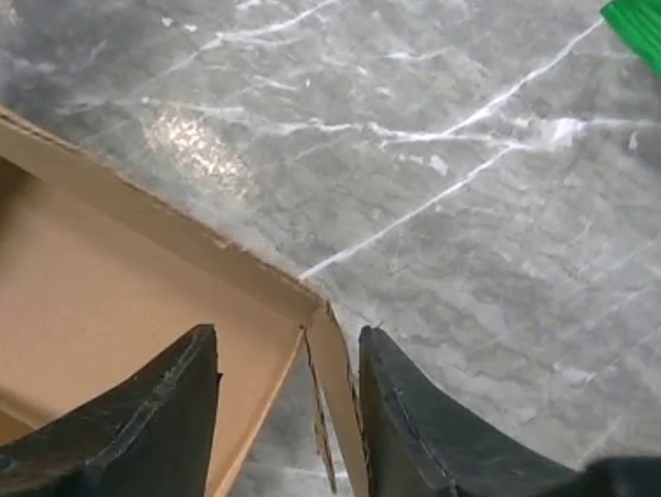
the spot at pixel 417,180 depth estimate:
0.294 m.
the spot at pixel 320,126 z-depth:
0.294 m.
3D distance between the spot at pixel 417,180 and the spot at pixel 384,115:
0.031 m.
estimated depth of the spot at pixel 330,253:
0.290 m.
